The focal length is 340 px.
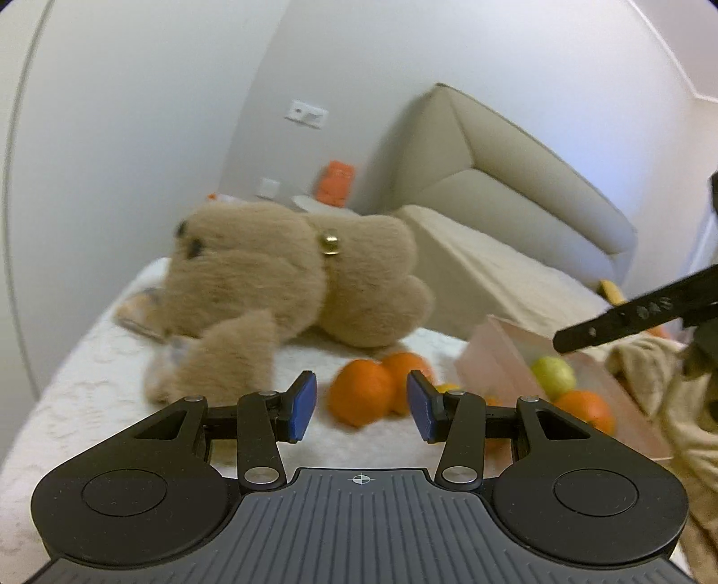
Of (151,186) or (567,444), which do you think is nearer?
(567,444)

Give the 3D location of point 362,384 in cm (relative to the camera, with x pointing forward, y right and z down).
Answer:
(20.8, 0.1, 5.6)

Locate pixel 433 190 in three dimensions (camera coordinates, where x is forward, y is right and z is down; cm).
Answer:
(133.5, 30.3, -44.6)

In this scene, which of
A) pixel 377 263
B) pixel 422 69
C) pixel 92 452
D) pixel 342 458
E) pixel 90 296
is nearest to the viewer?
pixel 92 452

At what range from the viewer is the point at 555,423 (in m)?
0.08

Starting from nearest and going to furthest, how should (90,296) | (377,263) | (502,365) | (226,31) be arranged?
(377,263)
(502,365)
(90,296)
(226,31)

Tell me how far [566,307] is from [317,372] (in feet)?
2.60

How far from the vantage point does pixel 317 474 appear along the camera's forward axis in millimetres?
63

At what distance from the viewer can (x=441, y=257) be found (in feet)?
3.11

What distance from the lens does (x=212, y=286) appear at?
179 mm

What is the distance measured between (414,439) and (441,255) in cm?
78.1

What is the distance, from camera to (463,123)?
1.25 m

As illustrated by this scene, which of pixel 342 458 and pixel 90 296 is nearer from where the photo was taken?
pixel 342 458

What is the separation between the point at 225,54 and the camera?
0.73m

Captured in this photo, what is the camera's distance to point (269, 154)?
137.2 cm

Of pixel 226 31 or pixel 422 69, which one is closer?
pixel 226 31

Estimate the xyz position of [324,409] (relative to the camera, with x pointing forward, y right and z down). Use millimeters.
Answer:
(222, -25, 77)

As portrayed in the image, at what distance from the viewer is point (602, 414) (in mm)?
243

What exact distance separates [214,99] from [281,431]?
1.09m

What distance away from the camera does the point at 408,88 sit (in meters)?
1.29

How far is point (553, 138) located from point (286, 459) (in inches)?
75.27

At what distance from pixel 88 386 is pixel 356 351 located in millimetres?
220

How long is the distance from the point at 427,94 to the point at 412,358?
57.84 inches
